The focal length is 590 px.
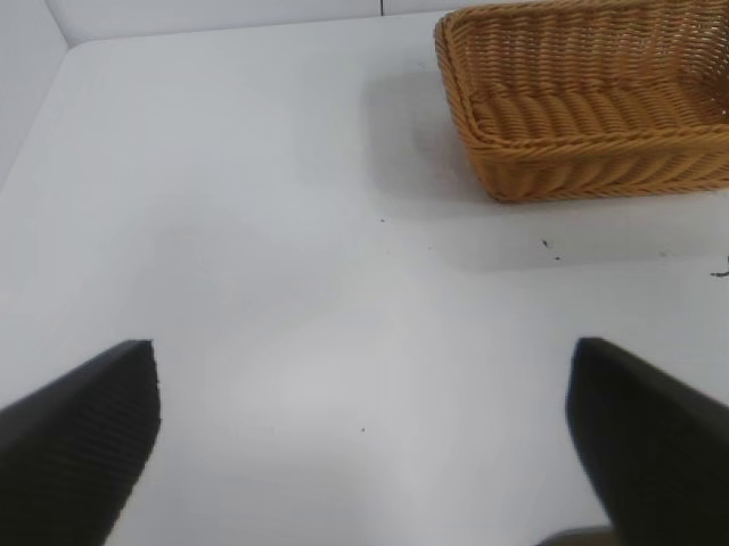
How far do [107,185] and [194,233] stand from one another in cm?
9.4

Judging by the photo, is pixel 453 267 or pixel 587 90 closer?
pixel 453 267

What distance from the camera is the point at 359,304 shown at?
1.287 feet

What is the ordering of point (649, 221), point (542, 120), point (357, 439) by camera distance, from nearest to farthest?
point (357, 439), point (649, 221), point (542, 120)

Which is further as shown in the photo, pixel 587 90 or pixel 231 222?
pixel 587 90

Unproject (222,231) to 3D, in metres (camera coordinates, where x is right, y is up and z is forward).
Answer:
(-0.110, 0.020, 0.436)

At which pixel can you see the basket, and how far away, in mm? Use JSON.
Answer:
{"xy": [592, 147], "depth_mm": 365}

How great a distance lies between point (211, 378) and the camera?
0.36 metres

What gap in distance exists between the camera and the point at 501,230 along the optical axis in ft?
1.41

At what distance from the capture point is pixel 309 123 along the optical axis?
0.51 m

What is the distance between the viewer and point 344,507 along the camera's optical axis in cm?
31.6

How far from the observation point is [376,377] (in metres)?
0.36

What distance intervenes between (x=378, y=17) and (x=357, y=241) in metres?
0.30

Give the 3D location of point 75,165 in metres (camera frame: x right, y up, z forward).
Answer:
(-0.242, 0.076, 0.485)

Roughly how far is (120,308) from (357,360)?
0.536 ft

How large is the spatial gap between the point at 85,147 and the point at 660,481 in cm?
51.5

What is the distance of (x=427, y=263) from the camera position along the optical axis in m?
0.41

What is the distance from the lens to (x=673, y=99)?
0.50 meters
